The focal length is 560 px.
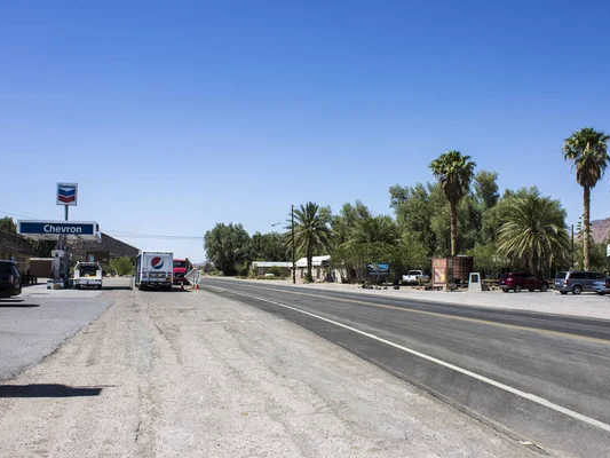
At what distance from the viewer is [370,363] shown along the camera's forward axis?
10.6 m

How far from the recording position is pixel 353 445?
18.3 ft

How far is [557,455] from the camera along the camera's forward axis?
5.49 metres

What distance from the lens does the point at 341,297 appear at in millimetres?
36154

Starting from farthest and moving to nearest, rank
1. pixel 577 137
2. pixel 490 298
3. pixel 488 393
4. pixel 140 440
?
pixel 577 137, pixel 490 298, pixel 488 393, pixel 140 440

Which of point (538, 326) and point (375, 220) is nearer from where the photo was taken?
point (538, 326)

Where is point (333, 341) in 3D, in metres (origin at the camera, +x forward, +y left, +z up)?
(13.62, -0.69, -2.74)

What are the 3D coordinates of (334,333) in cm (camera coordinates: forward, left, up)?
(1527, -81, -286)

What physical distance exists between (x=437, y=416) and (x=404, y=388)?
155 cm

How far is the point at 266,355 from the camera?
1112cm

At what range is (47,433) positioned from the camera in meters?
5.74

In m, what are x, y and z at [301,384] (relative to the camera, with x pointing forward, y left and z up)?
(8.49, 0.05, -2.35)

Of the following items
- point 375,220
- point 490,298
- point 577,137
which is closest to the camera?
point 490,298

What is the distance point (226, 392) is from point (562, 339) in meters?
10.0

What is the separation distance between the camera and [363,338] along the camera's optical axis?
14260mm

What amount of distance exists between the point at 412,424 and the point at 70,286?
4189cm

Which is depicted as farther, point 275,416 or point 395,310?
point 395,310

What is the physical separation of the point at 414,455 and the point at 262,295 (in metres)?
31.3

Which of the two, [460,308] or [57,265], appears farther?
[57,265]

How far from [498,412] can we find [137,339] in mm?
8866

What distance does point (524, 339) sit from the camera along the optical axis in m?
14.2

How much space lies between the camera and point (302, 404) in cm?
720

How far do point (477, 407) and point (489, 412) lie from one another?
0.94 ft
